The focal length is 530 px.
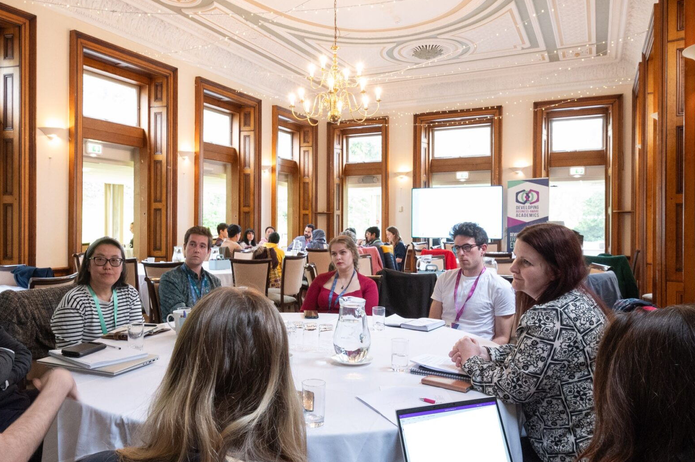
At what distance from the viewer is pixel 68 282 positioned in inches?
135

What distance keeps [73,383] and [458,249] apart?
7.77 feet

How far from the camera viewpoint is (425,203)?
10960mm

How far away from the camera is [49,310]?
2654 millimetres

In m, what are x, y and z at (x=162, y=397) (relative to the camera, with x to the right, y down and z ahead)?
(-0.35, 0.32, 0.98)

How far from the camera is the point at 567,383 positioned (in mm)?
1625

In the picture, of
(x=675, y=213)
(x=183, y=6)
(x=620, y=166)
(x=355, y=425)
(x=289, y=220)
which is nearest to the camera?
(x=355, y=425)

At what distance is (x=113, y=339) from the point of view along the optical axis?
7.65 feet

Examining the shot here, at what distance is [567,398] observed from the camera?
5.37 feet

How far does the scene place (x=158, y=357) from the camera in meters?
2.04

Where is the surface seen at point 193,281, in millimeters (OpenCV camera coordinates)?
(-1035, 338, 3481)

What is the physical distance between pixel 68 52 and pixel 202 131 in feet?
8.31

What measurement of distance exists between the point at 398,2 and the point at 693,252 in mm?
5311

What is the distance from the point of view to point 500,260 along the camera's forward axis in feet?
22.9

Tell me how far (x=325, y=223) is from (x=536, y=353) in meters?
10.3

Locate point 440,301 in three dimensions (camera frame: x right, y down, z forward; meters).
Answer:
(0.56, 0.44, 3.39)

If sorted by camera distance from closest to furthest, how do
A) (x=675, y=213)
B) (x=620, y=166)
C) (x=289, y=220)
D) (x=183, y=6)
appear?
1. (x=675, y=213)
2. (x=183, y=6)
3. (x=620, y=166)
4. (x=289, y=220)

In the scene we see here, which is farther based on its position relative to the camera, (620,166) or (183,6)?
(620,166)

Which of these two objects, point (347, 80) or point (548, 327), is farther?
point (347, 80)

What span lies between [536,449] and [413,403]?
42cm

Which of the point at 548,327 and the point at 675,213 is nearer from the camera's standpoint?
the point at 548,327

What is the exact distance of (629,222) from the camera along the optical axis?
9287 millimetres

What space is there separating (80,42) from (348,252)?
16.3 feet
